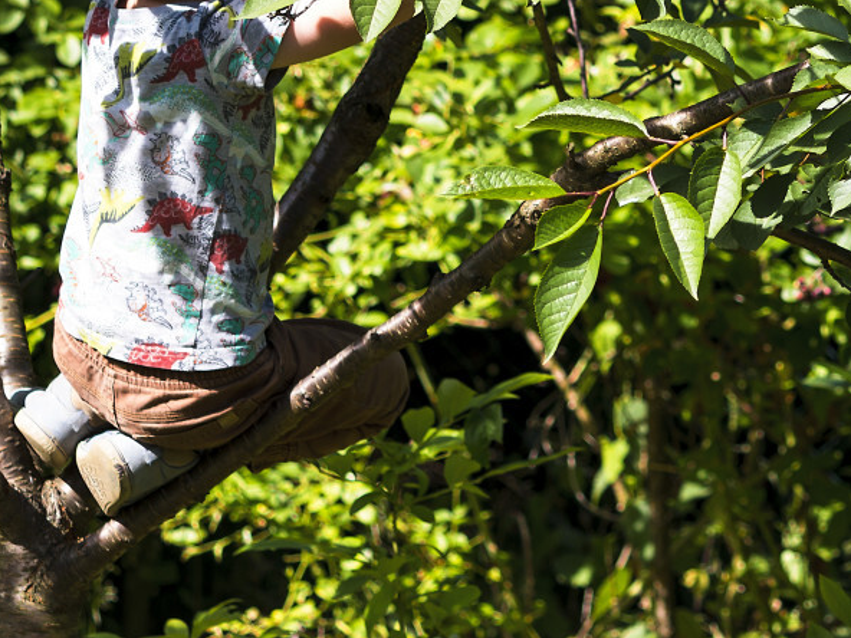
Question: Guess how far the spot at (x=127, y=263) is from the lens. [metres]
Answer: 2.18 m

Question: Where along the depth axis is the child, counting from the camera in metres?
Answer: 2.15 m

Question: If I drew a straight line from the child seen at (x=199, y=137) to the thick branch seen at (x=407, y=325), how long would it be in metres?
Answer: 0.29 m

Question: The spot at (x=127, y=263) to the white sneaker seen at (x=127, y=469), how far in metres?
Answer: 0.20 m

